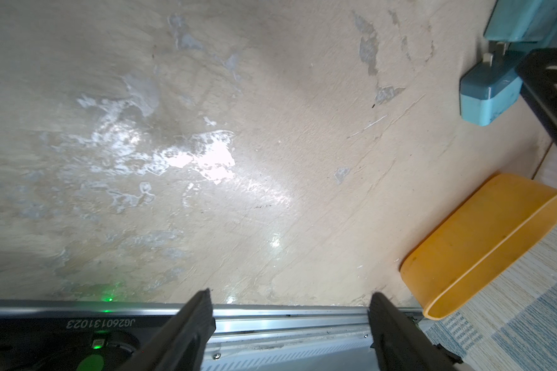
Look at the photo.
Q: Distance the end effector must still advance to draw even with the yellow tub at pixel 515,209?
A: Around 17.1 cm forward.
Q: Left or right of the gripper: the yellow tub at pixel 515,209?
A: Pretty sure it's right.
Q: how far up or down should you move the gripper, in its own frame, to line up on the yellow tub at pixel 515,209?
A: Go 6.4 cm down.
